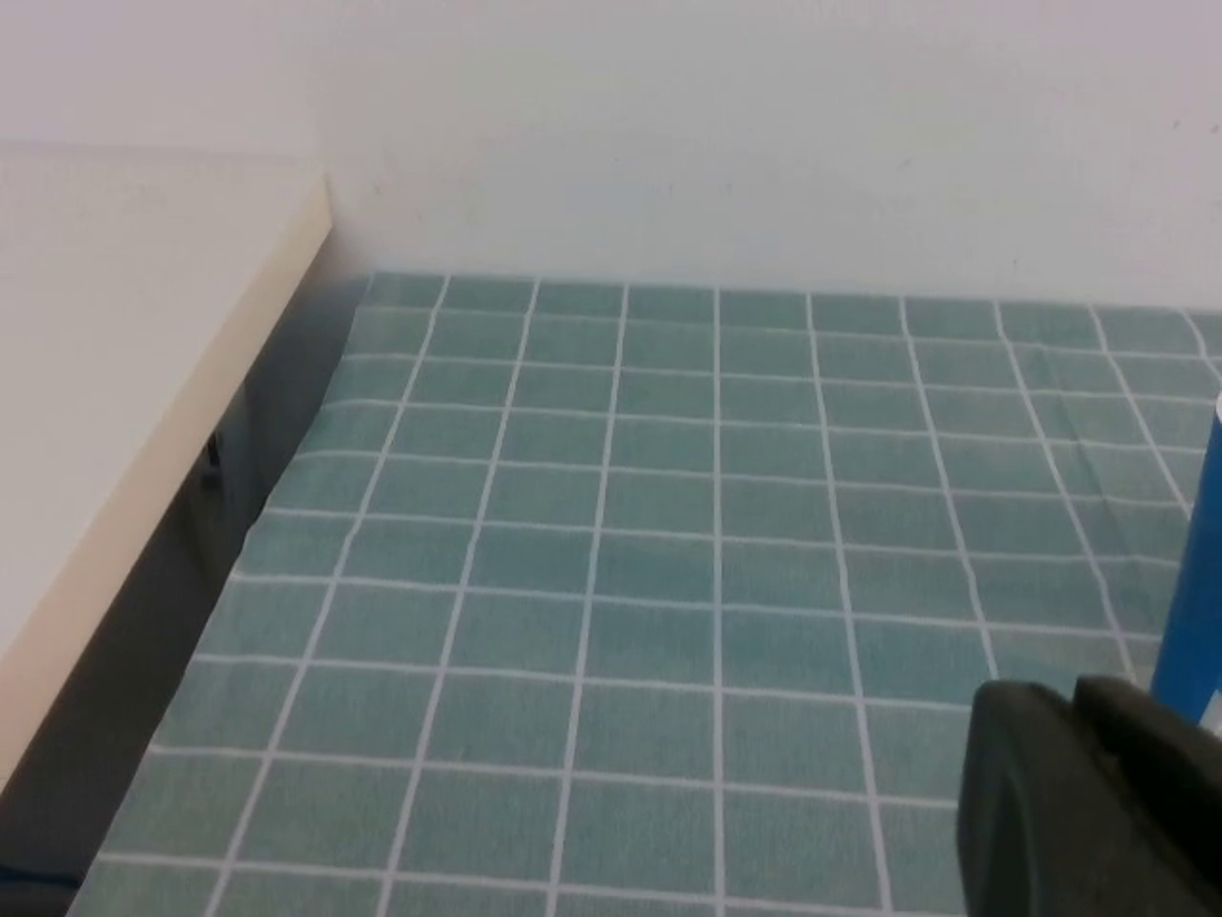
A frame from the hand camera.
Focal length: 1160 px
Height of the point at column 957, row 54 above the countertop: 12.7 cm.
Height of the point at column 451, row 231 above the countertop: 2.3 cm.
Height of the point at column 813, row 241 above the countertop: 2.9 cm.
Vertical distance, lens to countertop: 30.6 cm.
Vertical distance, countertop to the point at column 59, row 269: 5.5 cm.
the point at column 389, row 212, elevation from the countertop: 3.2 cm.
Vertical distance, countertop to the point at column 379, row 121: 8.1 cm.
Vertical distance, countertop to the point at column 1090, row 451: 0.0 cm.
